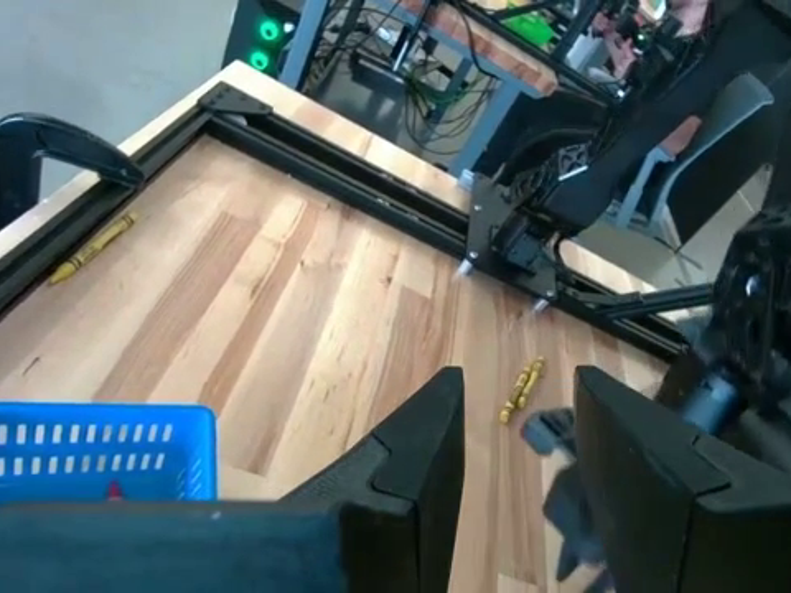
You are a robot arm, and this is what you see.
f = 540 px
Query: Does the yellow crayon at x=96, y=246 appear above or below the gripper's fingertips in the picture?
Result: above
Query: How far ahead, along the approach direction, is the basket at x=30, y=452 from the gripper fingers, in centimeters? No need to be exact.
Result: 13
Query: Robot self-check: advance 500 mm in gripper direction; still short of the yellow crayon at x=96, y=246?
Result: no
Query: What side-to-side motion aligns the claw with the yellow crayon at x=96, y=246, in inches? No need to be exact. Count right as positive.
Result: -11
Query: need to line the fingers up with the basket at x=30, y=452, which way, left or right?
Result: left
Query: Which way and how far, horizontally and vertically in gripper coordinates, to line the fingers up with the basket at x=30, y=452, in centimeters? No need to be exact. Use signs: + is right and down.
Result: (-24, 11)
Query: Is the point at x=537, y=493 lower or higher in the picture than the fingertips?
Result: lower
